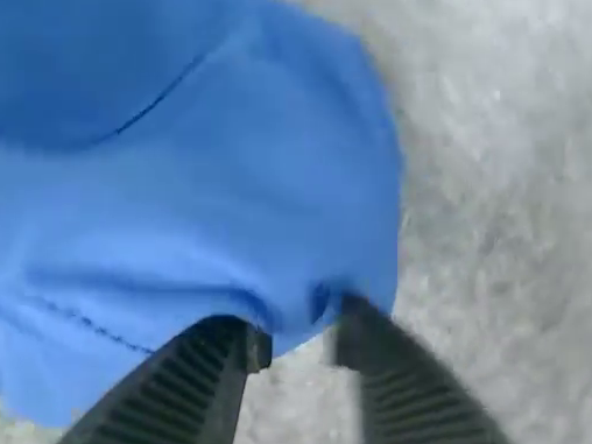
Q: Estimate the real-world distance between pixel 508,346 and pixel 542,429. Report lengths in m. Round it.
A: Approximately 0.05 meters.
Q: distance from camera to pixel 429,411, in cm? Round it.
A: Approximately 9 centimeters.
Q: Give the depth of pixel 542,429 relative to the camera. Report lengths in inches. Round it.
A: Approximately 10 inches.
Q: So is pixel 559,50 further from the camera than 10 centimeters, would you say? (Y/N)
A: Y.
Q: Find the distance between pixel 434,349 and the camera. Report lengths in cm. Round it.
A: Approximately 25 centimeters.
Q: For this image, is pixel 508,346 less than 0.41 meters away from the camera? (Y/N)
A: Y.
